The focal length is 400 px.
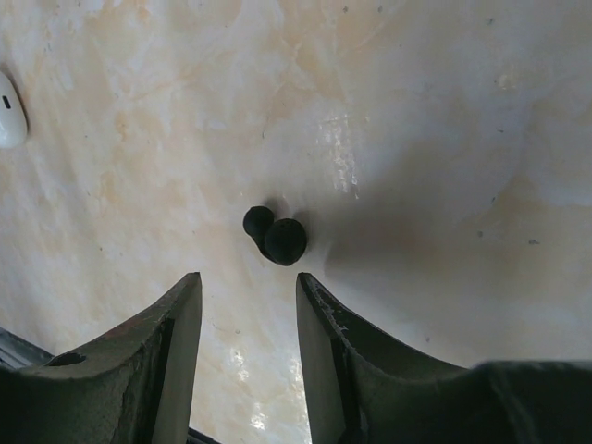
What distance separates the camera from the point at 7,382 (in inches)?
1.32

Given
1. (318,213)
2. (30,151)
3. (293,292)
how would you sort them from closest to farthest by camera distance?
(318,213), (293,292), (30,151)

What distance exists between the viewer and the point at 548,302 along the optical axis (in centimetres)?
11.3

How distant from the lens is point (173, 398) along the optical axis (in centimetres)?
8.9

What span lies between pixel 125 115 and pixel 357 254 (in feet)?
0.45

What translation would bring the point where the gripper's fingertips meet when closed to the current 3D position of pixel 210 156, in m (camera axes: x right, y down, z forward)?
(-0.020, -0.050, 0.024)

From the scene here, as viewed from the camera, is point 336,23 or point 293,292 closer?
point 336,23

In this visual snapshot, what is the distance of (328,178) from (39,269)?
0.35 m

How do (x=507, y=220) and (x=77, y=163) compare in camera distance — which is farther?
(x=77, y=163)

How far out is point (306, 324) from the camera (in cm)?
11.8

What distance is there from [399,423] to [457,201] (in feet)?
0.26

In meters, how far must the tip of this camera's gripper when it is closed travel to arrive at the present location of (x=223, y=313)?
0.07

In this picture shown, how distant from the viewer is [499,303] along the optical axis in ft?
0.40

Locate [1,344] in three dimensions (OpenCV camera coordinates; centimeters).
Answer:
(-50.1, 20.9, 63.1)

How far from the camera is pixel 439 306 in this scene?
0.433ft

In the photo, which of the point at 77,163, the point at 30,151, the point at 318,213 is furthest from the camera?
the point at 30,151

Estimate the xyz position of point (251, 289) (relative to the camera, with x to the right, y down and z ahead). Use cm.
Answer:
(-2.1, 3.1, 18.5)

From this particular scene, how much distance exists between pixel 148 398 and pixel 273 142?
4.02 inches

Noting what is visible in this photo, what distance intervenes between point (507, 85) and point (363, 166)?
44 mm

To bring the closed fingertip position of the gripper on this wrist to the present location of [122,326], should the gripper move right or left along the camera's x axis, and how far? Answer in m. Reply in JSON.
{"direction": "left", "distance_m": 0.021}

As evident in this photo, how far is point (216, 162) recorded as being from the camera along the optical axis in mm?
170

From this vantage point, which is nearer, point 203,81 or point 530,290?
point 530,290

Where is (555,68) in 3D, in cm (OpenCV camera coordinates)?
(5.8, -3.5, 9.5)

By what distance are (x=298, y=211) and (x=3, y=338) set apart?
2.361ft

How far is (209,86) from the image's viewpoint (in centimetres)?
15.8

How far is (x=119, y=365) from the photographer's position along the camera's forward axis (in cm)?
6.4

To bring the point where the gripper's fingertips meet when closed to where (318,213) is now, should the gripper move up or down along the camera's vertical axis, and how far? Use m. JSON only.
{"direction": "up", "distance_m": 0.025}
